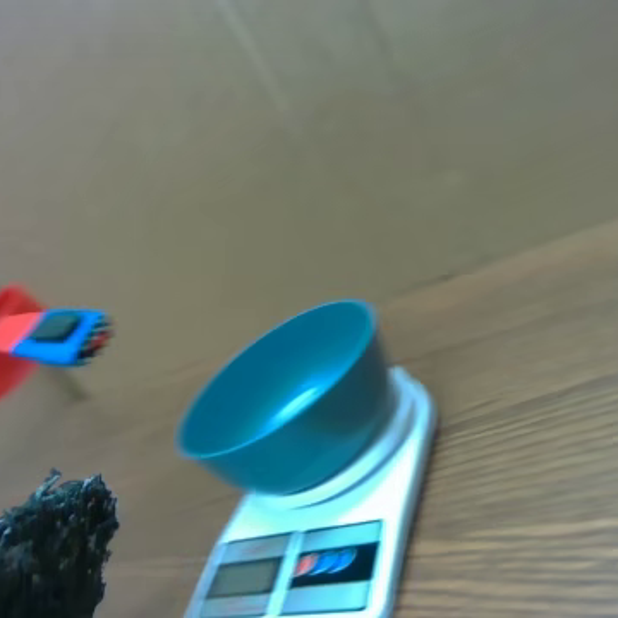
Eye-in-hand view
My fingers vs the white scale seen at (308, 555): how far apart, left to right?
(A) 5 cm left
(B) 5 cm right

A

Along the approach direction, how far must the gripper still advance to reach the white scale?
(A) 9 cm
(B) 18 cm
(C) 13 cm

B

